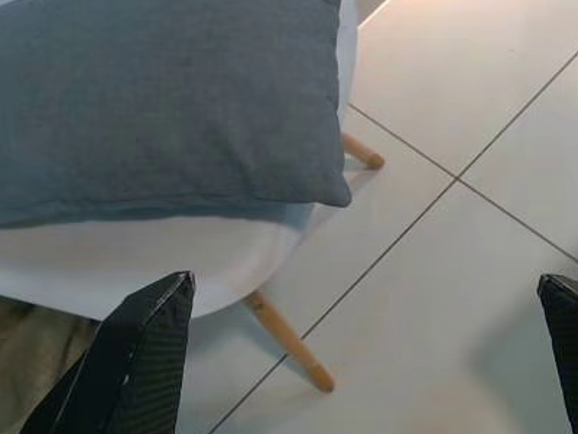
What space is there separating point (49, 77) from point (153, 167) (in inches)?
4.82

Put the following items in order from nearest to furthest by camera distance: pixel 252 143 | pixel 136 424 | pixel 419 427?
pixel 136 424, pixel 252 143, pixel 419 427

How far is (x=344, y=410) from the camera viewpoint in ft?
2.653

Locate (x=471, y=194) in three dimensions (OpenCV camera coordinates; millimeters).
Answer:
(276, -33, 873)

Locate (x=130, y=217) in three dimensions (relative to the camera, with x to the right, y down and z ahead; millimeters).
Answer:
(-141, 1, 535)

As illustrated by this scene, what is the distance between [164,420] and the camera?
0.303 ft

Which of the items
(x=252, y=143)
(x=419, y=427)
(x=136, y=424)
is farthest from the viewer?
(x=419, y=427)

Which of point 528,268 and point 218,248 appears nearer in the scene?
point 218,248

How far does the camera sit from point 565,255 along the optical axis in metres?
0.796

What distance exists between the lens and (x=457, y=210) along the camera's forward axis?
871mm

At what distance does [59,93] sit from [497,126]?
0.669m

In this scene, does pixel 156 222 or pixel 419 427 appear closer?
pixel 156 222

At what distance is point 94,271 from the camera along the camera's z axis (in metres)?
0.514

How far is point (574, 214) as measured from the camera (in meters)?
0.814

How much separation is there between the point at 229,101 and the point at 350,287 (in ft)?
1.679

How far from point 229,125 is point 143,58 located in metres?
0.091

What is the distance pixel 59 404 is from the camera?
0.076 m

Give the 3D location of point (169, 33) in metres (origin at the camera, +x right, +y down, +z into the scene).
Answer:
(-0.089, -0.137, 0.445)

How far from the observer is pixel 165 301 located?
3.78 inches

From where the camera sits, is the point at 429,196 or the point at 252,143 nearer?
the point at 252,143

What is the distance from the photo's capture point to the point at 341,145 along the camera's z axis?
0.423m

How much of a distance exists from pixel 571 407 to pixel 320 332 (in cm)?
77.3
